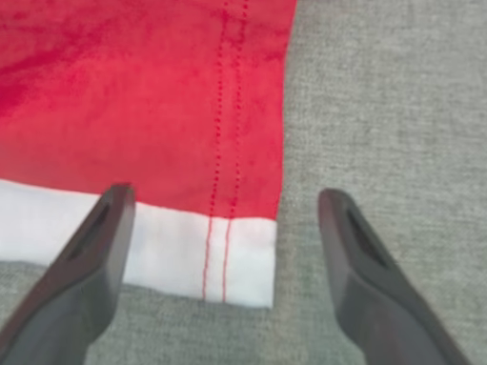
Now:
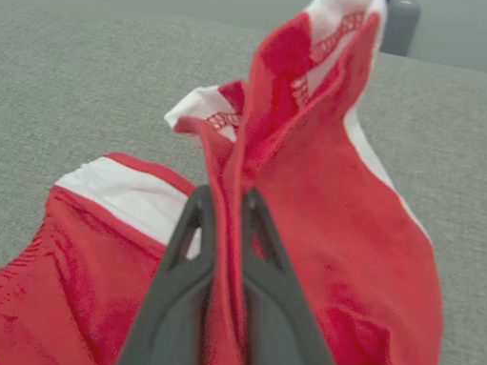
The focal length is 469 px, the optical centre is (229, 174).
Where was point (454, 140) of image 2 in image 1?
out of view
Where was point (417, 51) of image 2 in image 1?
out of view
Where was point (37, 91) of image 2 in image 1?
out of view
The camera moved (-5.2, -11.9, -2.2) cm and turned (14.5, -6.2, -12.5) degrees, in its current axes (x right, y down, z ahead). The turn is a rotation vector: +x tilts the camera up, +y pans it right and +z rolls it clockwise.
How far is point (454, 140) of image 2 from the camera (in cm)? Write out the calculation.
Same point in image 1: out of view, so can't triangulate
Depth: about 27.6 cm
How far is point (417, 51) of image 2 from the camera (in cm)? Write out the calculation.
Same point in image 1: out of view, so can't triangulate
Depth: about 61.8 cm
